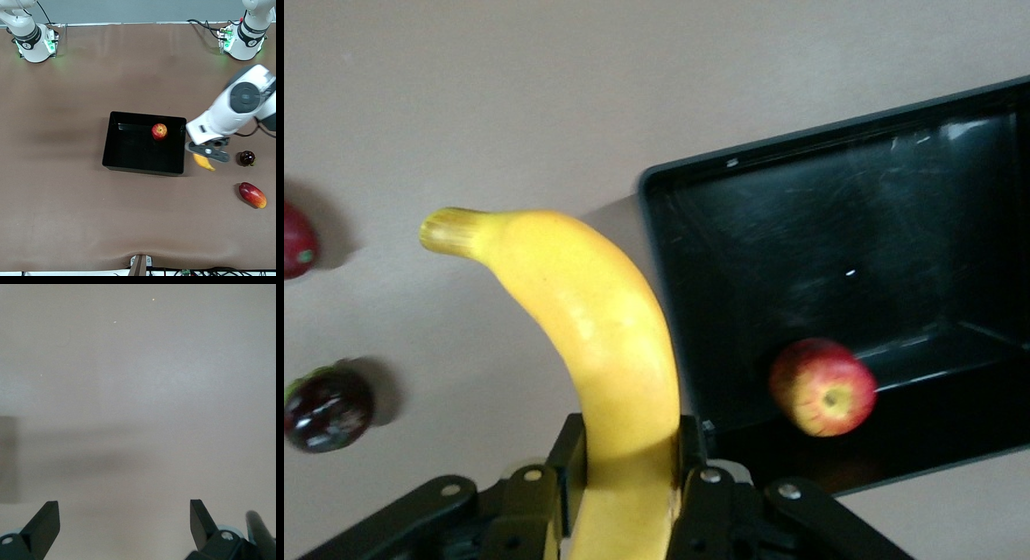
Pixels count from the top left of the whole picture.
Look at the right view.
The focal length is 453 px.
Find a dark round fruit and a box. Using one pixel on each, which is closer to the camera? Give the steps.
Dark round fruit: at (327, 408), depth ≈ 33.0 cm
Box: at (808, 133), depth ≈ 25.3 cm
Comparison: 25.3 < 33.0
Answer: box
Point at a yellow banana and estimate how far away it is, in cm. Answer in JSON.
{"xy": [600, 338], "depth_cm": 13.7}
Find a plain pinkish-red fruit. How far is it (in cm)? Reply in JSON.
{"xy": [297, 239], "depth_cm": 31.7}
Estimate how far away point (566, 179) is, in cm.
35.4
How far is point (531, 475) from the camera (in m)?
0.117
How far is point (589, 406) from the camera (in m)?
0.142
